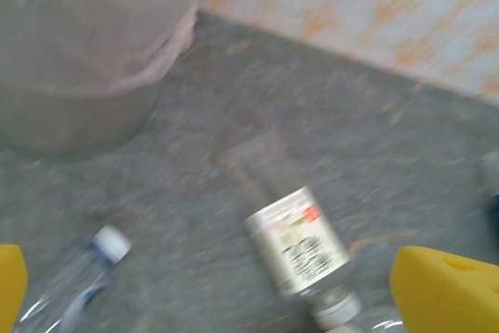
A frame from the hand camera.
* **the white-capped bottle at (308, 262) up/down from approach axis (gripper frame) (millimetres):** down by 191
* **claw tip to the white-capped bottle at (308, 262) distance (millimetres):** 282
